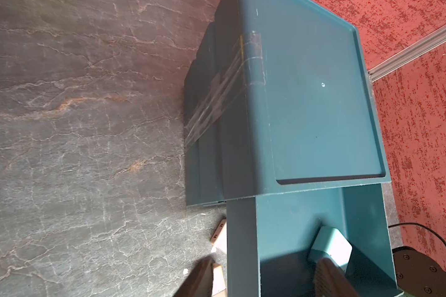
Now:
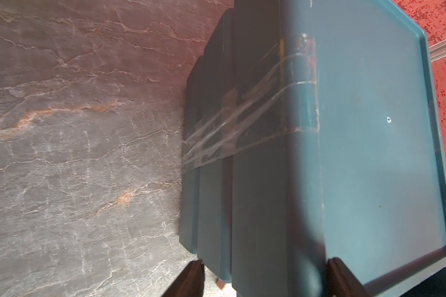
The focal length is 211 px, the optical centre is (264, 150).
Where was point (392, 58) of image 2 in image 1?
[326, 45]
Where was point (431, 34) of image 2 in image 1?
[397, 41]
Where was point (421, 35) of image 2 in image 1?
[353, 29]
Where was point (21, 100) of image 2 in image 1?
[62, 90]
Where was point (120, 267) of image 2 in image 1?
[132, 219]
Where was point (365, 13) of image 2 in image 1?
[301, 15]
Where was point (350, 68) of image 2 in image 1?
[287, 47]
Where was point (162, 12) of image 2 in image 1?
[165, 28]
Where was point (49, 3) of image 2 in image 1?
[82, 23]
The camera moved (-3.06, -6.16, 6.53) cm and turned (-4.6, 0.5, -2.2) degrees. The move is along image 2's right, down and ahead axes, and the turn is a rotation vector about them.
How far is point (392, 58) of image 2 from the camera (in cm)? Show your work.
Same point in image 1: (326, 45)
Lens distortion: small, but non-square pixels can throw off triangulation
Depth by eye ≈ 17.5 cm
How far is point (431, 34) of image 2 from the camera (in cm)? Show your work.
Same point in image 1: (397, 41)
Lens distortion: small, but non-square pixels can throw off triangulation
Depth by eye ≈ 59.0 cm
